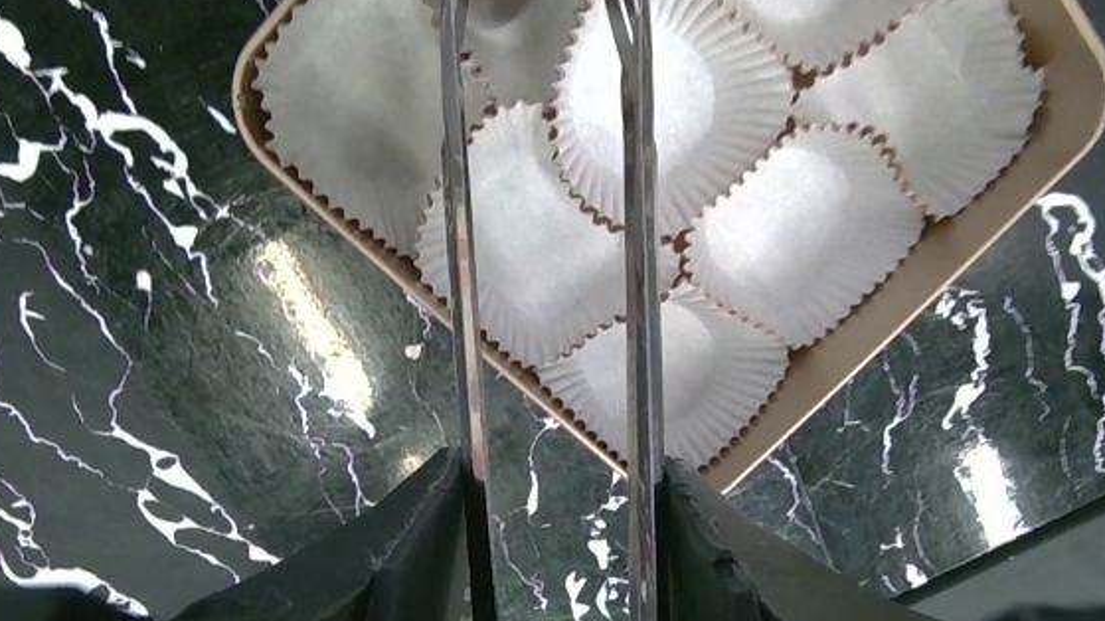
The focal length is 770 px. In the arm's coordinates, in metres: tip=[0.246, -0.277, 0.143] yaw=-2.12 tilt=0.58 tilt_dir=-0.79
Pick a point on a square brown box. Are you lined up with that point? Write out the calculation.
Square brown box: pixel (1062, 42)
Where the gripper would land: (518, 339)
Gap right in the picture ≈ 0.157 m
Gap up in the picture ≈ 0.092 m
Picture right, in the arm's axes = (cos(yaw), sin(yaw)) = (cos(-2.12), sin(-2.12)) = (-0.522, -0.853)
Picture up, in the arm's axes = (-sin(yaw), cos(yaw)) = (0.853, -0.522)
Move = gap right × picture right + gap up × picture up = 0.157 × (-0.522, -0.853) + 0.092 × (0.853, -0.522) = (-0.003, -0.182) m
New position = tip + move = (0.246, -0.277) + (-0.003, -0.182) = (0.243, -0.459) m
Length of the move = √((-0.003)² + (-0.182)²) = 0.182 m
Lined up (within 0.02 m)? 0.182 ≥ 0.02, so no
